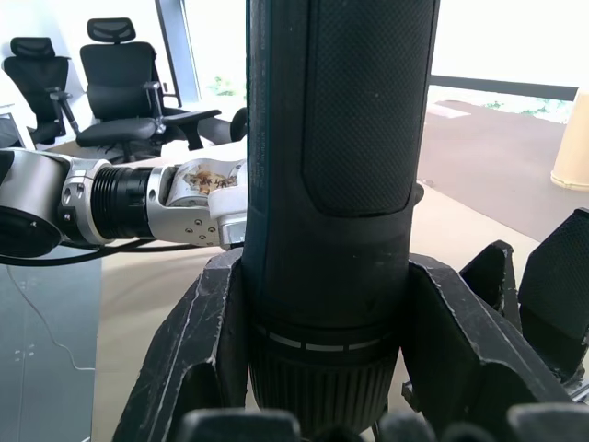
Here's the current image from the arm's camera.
Could you estimate how far the point at (x=103, y=369) is from the camera? Answer in a sentence.
In this image, the depth of the point at (x=103, y=369) is roughly 24.5 cm.
How far is the point at (x=548, y=416) from me, looking through this camera? Answer in a sentence.
Along the camera's viewing axis, the point at (x=548, y=416) is 4.9 cm out.
How much is the distance from the point at (x=377, y=413) to the point at (x=375, y=349)? Answer in a sentence.
The actual distance between the point at (x=377, y=413) and the point at (x=375, y=349) is close to 2.4 cm.
Could you work out the distance between the point at (x=103, y=369) and the point at (x=570, y=130)? Answer in a sentence.
The vector from the point at (x=103, y=369) to the point at (x=570, y=130) has a length of 54.3 cm.
From the viewpoint of this shot, is the point at (x=375, y=349) under 4.2 cm away? Reply YES or NO.
NO.
Tell me the distance from the viewpoint to the point at (x=570, y=130). Answer in a sentence.
The depth at the point at (x=570, y=130) is 43.2 cm.
What is the depth value of the point at (x=340, y=111)? Answer in a sentence.
Along the camera's viewing axis, the point at (x=340, y=111) is 6.2 cm out.
